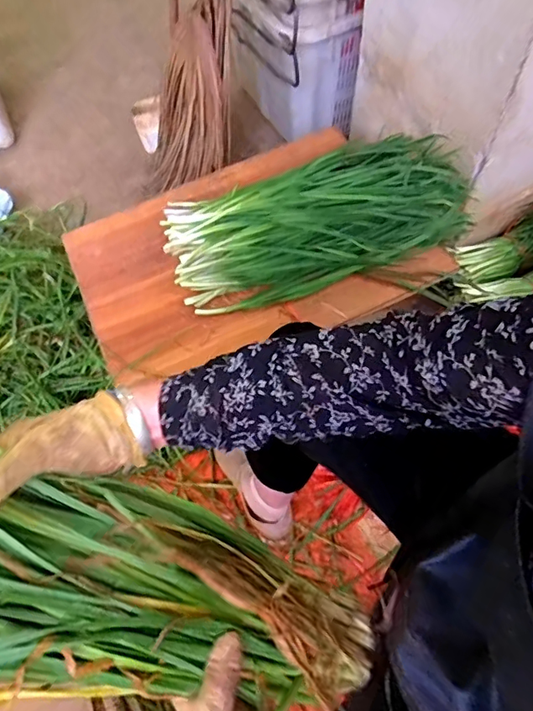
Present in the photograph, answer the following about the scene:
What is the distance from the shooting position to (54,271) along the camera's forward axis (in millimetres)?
1014

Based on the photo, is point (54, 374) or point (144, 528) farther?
point (54, 374)

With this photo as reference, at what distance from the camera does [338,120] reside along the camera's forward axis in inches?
44.17

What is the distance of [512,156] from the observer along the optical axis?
2.661 feet

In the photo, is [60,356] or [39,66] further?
[39,66]

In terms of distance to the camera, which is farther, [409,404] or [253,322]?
[253,322]

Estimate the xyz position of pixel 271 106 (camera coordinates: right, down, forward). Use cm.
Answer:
(1.1, -60.4, 115.8)

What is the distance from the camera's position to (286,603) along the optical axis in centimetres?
39.7

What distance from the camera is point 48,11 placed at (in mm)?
1520

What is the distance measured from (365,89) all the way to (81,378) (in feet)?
2.70

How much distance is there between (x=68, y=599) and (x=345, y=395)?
23.2 centimetres

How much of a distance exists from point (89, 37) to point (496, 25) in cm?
126.8

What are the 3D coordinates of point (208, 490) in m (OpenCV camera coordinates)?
(-0.104, 0.238, 0.883)

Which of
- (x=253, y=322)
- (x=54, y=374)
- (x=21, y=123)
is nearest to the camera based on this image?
(x=253, y=322)

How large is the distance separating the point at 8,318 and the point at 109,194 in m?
0.46

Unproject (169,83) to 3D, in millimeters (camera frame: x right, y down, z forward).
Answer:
(-215, -604, 1047)

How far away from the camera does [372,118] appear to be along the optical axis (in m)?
1.02

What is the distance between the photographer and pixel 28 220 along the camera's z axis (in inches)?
44.32

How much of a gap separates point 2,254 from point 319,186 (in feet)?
2.26

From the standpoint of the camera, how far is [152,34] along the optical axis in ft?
4.56

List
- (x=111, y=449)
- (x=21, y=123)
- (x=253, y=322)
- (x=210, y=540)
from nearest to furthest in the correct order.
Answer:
(x=111, y=449) < (x=210, y=540) < (x=253, y=322) < (x=21, y=123)

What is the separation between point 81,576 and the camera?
341mm

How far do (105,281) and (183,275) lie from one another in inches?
5.44
